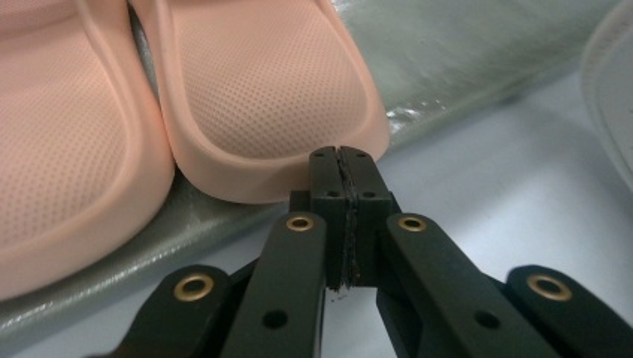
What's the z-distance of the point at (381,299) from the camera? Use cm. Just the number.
8.1

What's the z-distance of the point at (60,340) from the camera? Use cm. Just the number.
10.4

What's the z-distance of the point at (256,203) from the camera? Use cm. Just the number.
12.5

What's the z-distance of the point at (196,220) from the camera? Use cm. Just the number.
12.2

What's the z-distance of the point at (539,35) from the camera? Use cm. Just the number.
20.7

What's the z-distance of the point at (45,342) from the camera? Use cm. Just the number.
10.4

